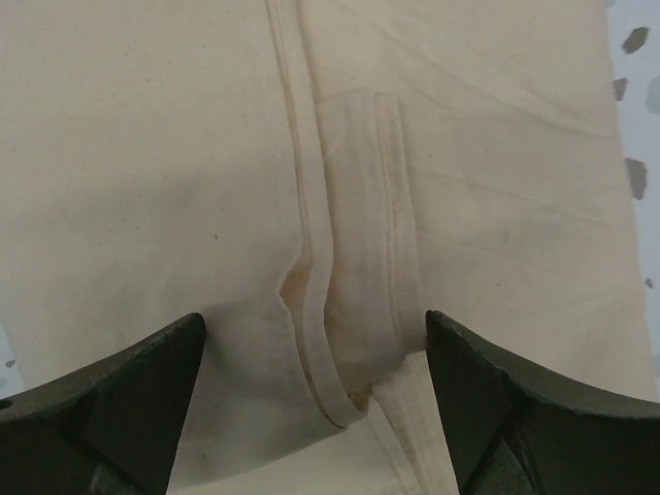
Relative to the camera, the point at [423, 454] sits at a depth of 0.170 metres.
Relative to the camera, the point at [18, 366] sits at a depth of 0.156 metres.
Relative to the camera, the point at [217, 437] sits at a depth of 0.158 metres.
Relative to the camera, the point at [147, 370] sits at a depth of 0.102 metres.
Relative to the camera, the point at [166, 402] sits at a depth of 0.113 metres.
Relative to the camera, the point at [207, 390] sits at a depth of 0.159 metres.
